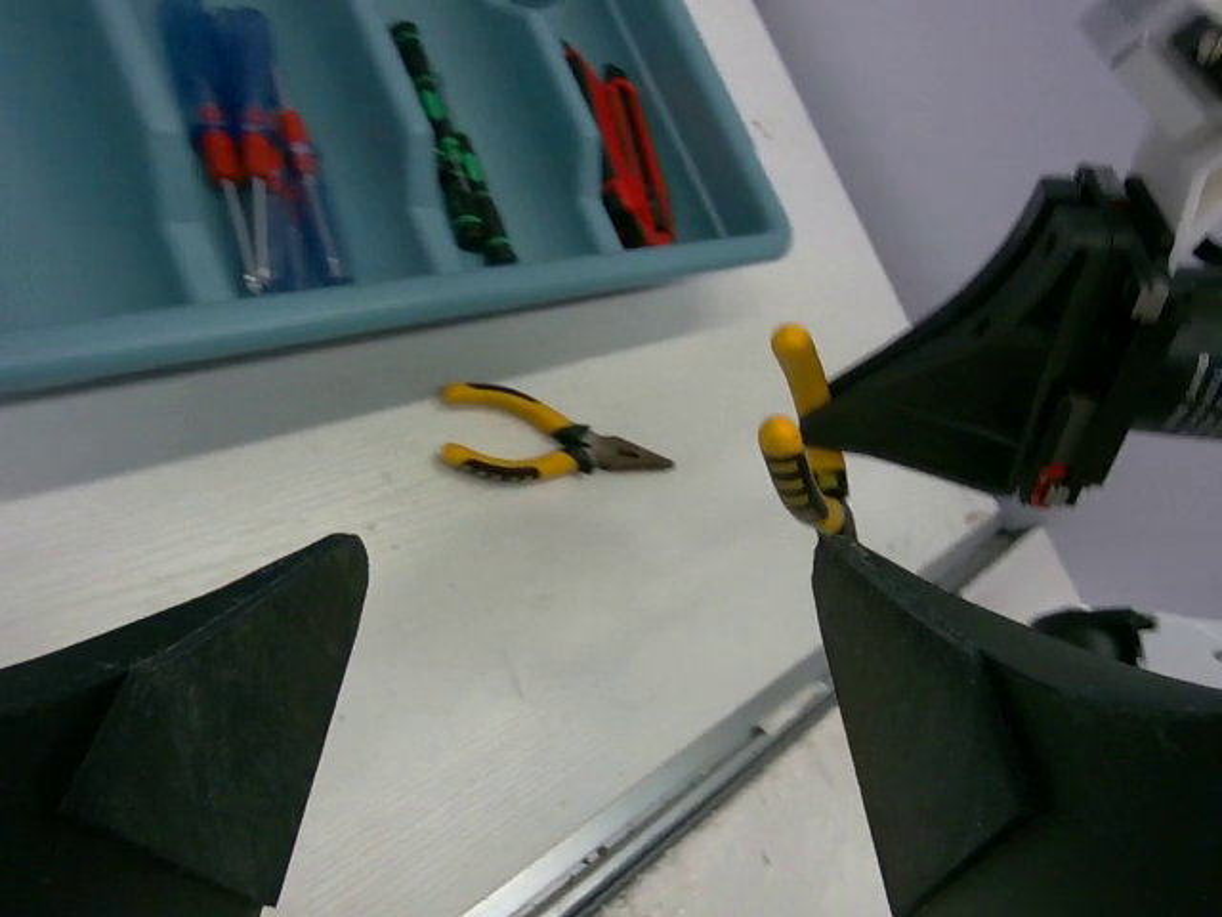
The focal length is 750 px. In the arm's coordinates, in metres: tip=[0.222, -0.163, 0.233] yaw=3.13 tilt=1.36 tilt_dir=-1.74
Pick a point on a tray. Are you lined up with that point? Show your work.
Tray: pixel (121, 276)
Spot straight below the gripper: (292, 691)
Error right in the image ≈ -0.107 m
Error up in the image ≈ 0.173 m
Image right, in the arm's axes = (cos(yaw), sin(yaw)) = (cos(3.13), sin(3.13)) = (-1.000, 0.012)
Image up, in the arm's axes = (-sin(yaw), cos(yaw)) = (-0.012, -1.000)
Move = error right * image right + error up * image up = -0.107 * (-1.000, 0.012) + 0.173 * (-0.012, -1.000) = (0.105, -0.174) m
Goal = tip + move = (0.222, -0.163) + (0.105, -0.174) = (0.327, -0.337) m
Distance to move = sqrt(0.105^2 + (-0.174)^2) = 0.203 m
Lined up (within 0.02 m)? 0.203 >= 0.02, so no
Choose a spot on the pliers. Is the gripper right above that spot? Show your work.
Pliers: pixel (583, 449)
Spot straight below the gripper: (292, 691)
Error right in the image ≈ 0.142 m
Error up in the image ≈ 0.152 m
Image right, in the arm's axes = (cos(yaw), sin(yaw)) = (cos(3.13), sin(3.13)) = (-1.000, 0.012)
Image up, in the arm's axes = (-sin(yaw), cos(yaw)) = (-0.012, -1.000)
Move = error right * image right + error up * image up = 0.142 * (-1.000, 0.012) + 0.152 * (-0.012, -1.000) = (-0.144, -0.150) m
Goal = tip + move = (0.222, -0.163) + (-0.144, -0.150) = (0.078, -0.313) m
Distance to move = sqrt((-0.144)^2 + (-0.150)^2) = 0.208 m
Lined up (within 0.02 m)? 0.208 >= 0.02, so no
